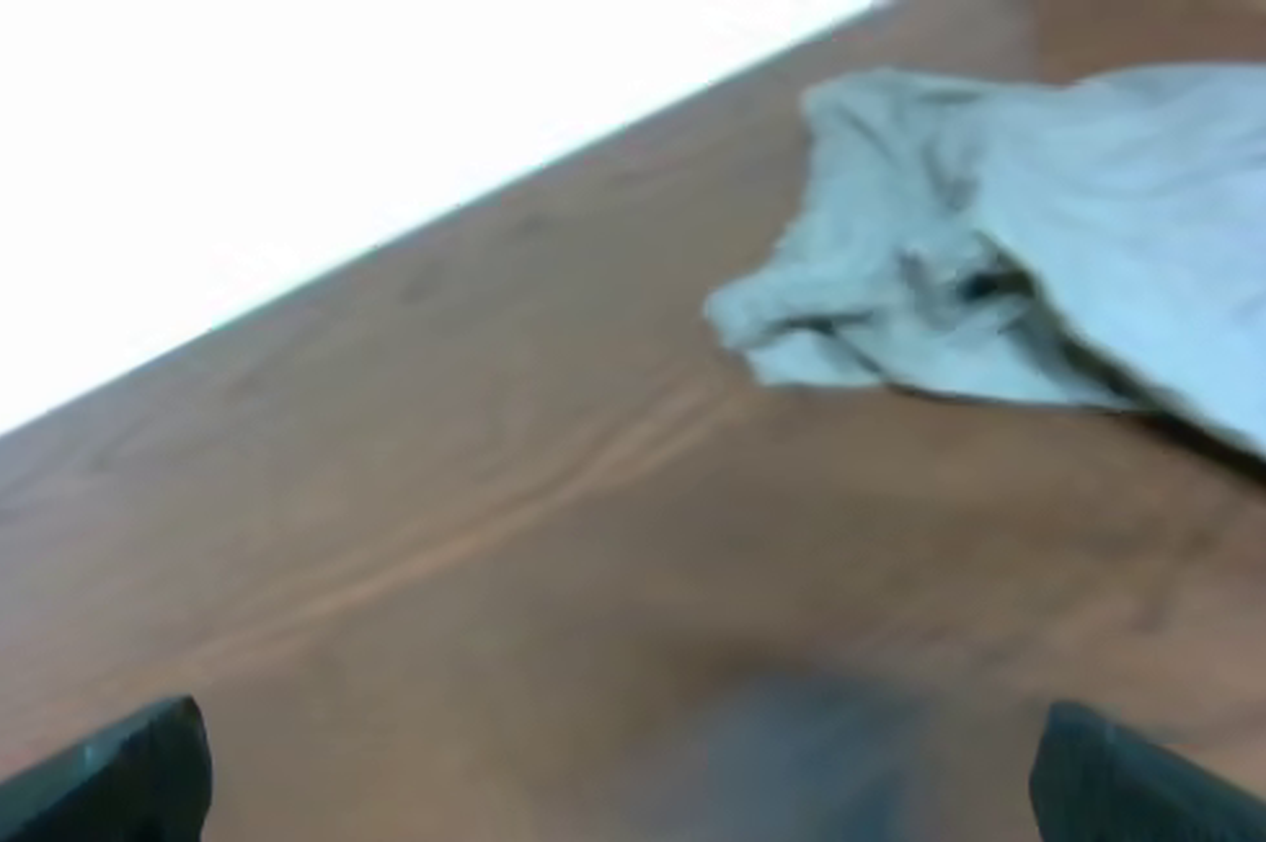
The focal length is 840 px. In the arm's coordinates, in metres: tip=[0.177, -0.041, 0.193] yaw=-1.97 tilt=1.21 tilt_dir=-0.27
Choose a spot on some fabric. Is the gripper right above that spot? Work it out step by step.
Fabric: pixel (1207, 197)
Spot straight below the gripper: below the image
Gap right in the image ≈ 0.217 m
Gap up in the image ≈ 0.306 m
Image right, in the arm's axes = (cos(yaw), sin(yaw)) = (cos(-1.97), sin(-1.97)) = (-0.389, -0.921)
Image up, in the arm's axes = (-sin(yaw), cos(yaw)) = (0.921, -0.389)
Move = gap right × image right + gap up × image up = 0.217 × (-0.389, -0.921) + 0.306 × (0.921, -0.389) = (0.197, -0.319) m
New position = tip + move = (0.177, -0.041) + (0.197, -0.319) = (0.374, -0.360) m
Distance to move = √(0.197² + (-0.319)²) = 0.375 m
Lined up (within 0.02 m)? 0.375 ≥ 0.02, so no
